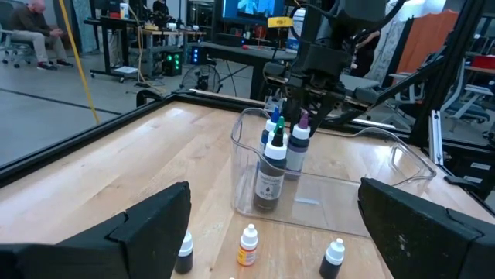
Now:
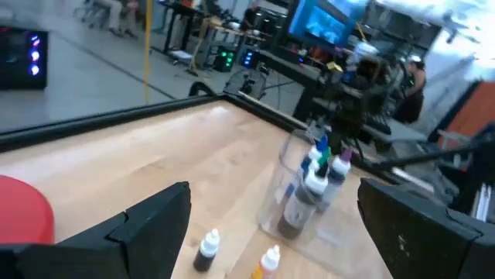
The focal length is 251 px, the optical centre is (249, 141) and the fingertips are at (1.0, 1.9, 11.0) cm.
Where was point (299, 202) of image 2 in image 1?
[266, 176]
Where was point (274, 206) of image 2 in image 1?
[244, 187]
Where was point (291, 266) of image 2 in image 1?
[275, 236]
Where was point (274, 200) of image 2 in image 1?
[241, 181]
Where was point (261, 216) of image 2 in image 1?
[234, 200]
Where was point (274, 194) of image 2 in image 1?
[242, 175]
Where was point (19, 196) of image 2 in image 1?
out of view
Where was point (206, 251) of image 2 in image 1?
[182, 251]
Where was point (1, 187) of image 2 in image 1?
out of view
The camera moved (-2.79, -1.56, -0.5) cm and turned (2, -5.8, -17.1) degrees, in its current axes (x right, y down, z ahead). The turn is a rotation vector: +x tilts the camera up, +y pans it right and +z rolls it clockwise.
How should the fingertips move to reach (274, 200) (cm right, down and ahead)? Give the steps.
Match in image 1: (241, 181)
Lens distortion: small
With the camera's turn undone = (241, 181) rotated by (-2, 5.8, 17.1) degrees = (253, 190)
Shift in x = 253 - 274 = -21 px
Pixels from centre = 253 - 249 = 4 px
Depth = (focal length × move right - pixels from centre × move ahead) / shift = (251 × (-2.79) - 4 × (-0.5)) / (-21) = (-700.29 - (-2)) / (-21) = -698.29 / (-21) = 33.3 cm
Right of the camera = (x - centre x) × depth / focal length = (274 - 249) × 33.3 / 251 = 3.3 cm
Down from the camera = (y - centre y) × depth / focal length = (200 - 141) × 33.3 / 251 = 7.8 cm
From the fingertips = (right, down, depth) - fingertips = (3.3, 7.8, 33.3) - (1.0, 1.9, 11.0) = (2.3, 5.9, 22.3) cm
Would closing now pinch that exact spot? no
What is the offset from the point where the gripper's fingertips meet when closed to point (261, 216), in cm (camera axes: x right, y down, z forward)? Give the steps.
Match in image 1: (234, 200)
Lens distortion: small
With the camera's turn undone = (234, 200) rotated by (-2, 5.8, 17.1) degrees = (241, 206)
Shift in x = 241 - 261 = -20 px
Pixels from centre = 241 - 249 = -8 px
Depth = (focal length × move right - pixels from centre × move ahead) / shift = (251 × (-2.79) - (-8) × (-0.5)) / (-20) = (-700.29 - 4) / (-20) = -704.29 / (-20) = 35.2 cm
Right of the camera = (x - centre x) × depth / focal length = (261 - 249) × 35.2 / 251 = 1.7 cm
Down from the camera = (y - centre y) × depth / focal length = (216 - 141) × 35.2 / 251 = 10.5 cm
From the fingertips = (right, down, depth) - fingertips = (1.7, 10.5, 35.2) - (1.0, 1.9, 11.0) = (0.7, 8.6, 24.2) cm
Would closing now pinch that exact spot? no
